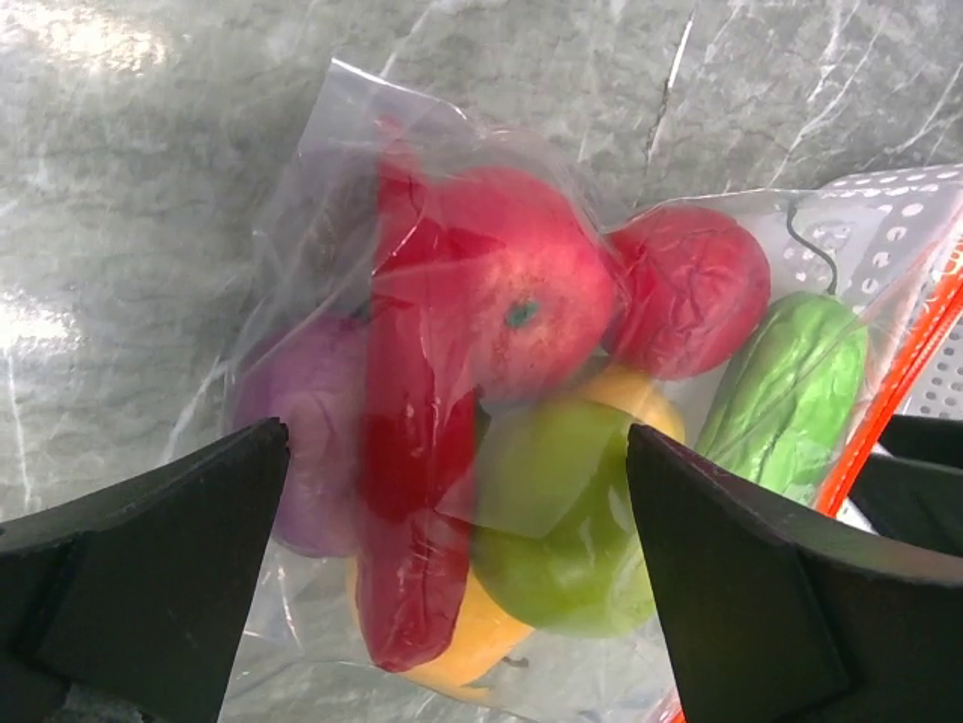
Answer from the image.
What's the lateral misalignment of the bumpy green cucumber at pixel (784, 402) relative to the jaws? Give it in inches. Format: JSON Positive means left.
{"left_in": -4.4}
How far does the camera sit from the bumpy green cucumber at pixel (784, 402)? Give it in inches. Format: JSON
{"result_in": 8.1}
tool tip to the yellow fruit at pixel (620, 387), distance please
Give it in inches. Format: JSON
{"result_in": 2.6}
